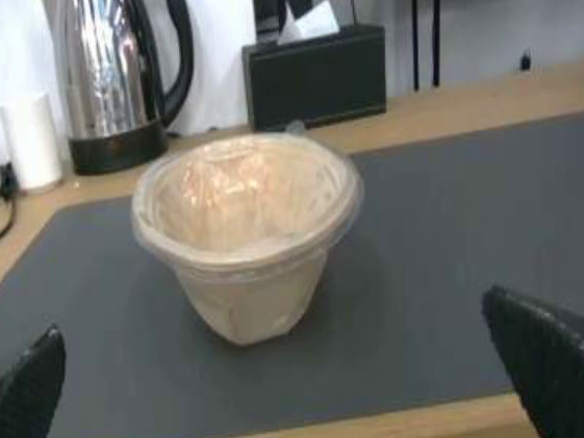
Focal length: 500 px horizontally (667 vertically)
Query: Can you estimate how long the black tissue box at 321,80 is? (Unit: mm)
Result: 203
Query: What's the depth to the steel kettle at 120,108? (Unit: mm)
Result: 713
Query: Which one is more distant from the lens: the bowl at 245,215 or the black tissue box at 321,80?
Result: black tissue box
